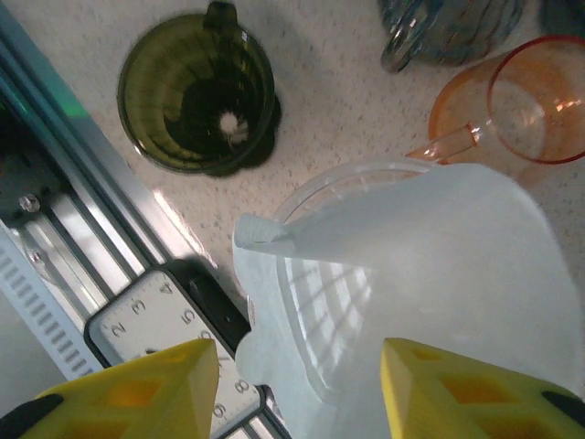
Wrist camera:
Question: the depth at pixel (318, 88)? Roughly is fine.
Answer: about 305 millimeters

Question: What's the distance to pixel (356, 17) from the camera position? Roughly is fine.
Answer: about 301 millimeters

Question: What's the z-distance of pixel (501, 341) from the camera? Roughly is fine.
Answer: about 126 millimeters

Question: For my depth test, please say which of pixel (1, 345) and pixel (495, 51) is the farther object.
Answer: pixel (1, 345)

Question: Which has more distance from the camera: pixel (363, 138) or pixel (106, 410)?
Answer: pixel (363, 138)

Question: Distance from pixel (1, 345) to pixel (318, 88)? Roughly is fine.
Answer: about 384 millimeters

